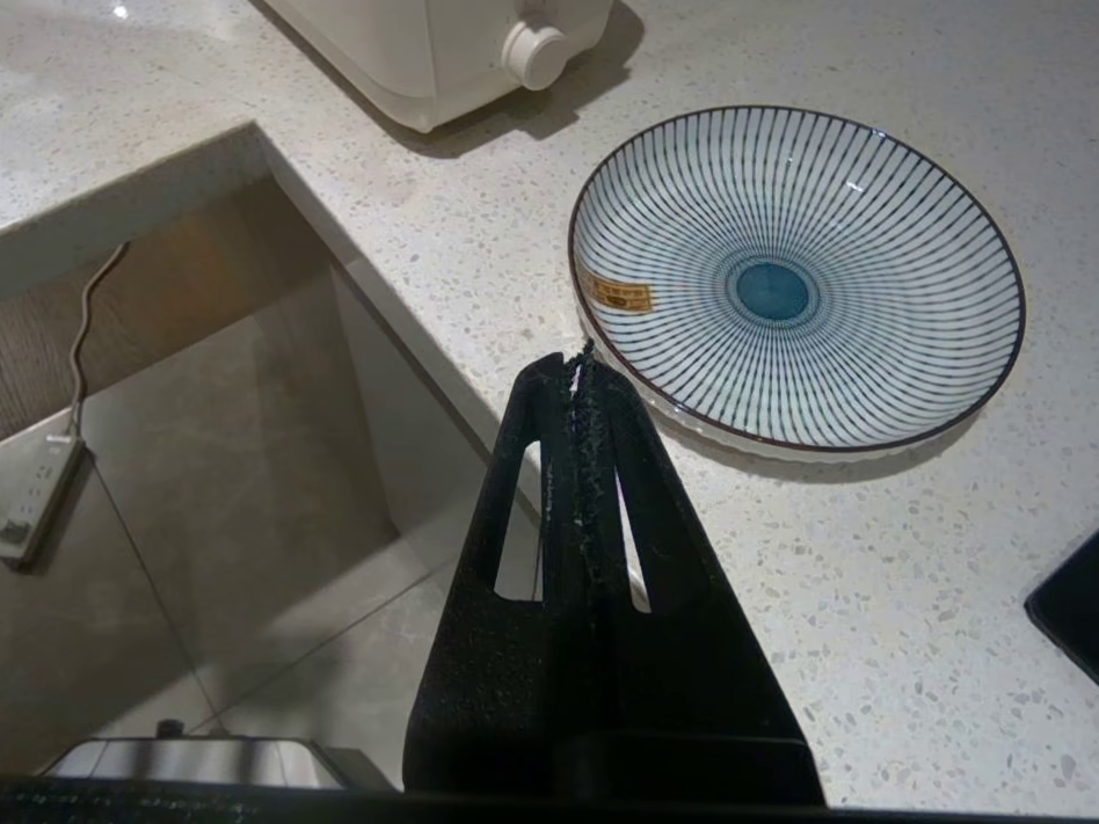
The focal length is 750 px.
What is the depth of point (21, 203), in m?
0.370
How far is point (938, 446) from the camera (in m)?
0.303
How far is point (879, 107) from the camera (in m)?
0.401
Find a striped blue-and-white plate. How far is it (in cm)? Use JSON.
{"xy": [797, 276], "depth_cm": 33.3}
